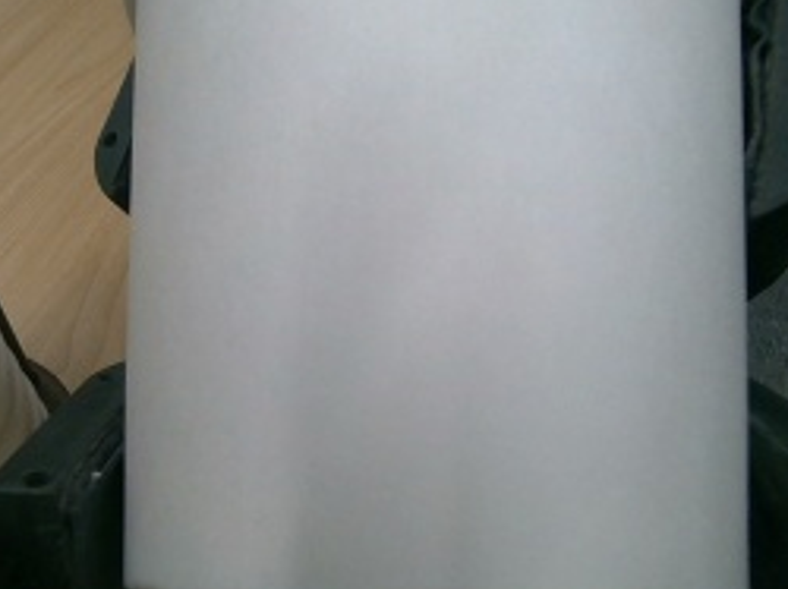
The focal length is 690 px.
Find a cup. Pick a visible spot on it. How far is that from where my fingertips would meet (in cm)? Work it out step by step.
Where the fingertips would meet: pixel (396, 404), depth ~ 11.4 cm
Cup: pixel (436, 297), depth ~ 5.9 cm
Forward = object depth - fingertip depth = 5.9 - 11.4 = -5.5 cm
Right of the fingertips ~ -0.1 cm
Down from the fingertips ~ -1.3 cm
Distance = sqrt(forward**2 + right**2 + down**2) = sqrt((-5.5)**2 + (-0.1)**2 + (-1.3)**2) = 5.7 cm
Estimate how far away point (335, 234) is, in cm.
6.1
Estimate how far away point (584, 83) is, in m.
0.060
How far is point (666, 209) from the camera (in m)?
0.062
